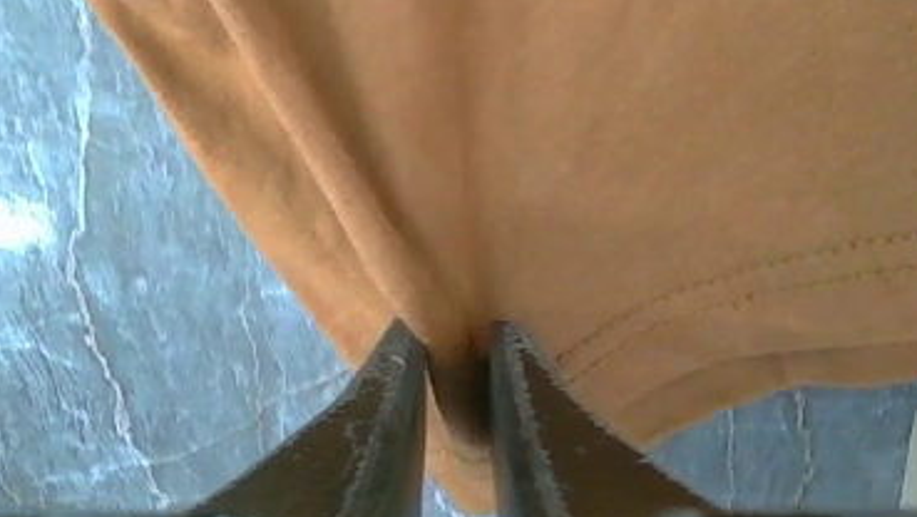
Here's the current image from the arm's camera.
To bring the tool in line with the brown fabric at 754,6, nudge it right.
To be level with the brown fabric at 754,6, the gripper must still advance 1.1 inches.
